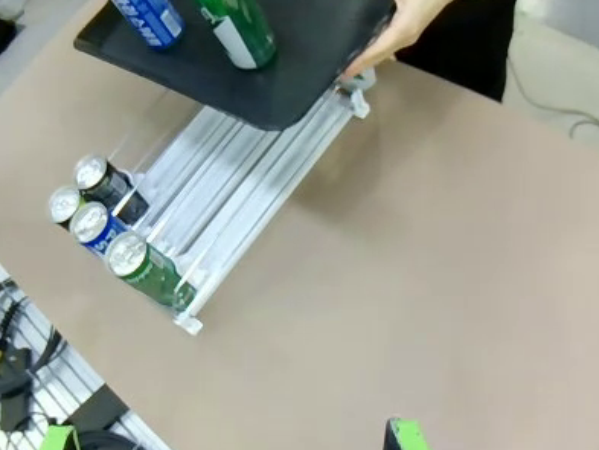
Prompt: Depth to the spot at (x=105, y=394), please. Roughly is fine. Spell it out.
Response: Eighty-one centimetres.

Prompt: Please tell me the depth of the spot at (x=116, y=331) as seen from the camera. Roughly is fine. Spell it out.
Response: Seventy centimetres.

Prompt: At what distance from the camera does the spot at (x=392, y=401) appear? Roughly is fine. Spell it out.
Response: Fifty-seven centimetres.

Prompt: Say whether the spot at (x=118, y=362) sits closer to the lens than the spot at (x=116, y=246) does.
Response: No.

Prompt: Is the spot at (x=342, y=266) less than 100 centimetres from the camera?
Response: Yes.

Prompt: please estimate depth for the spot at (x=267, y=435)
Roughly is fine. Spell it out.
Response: Fifty-nine centimetres.

